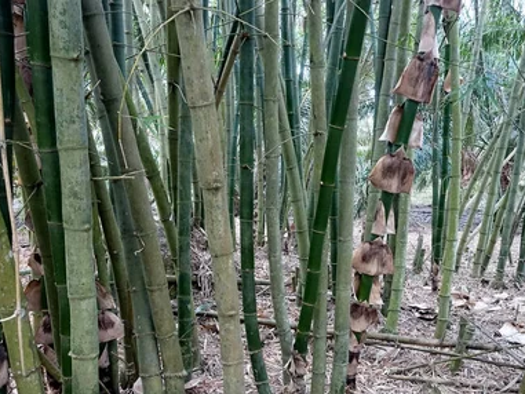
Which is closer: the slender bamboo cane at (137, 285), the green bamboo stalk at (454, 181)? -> slender bamboo cane
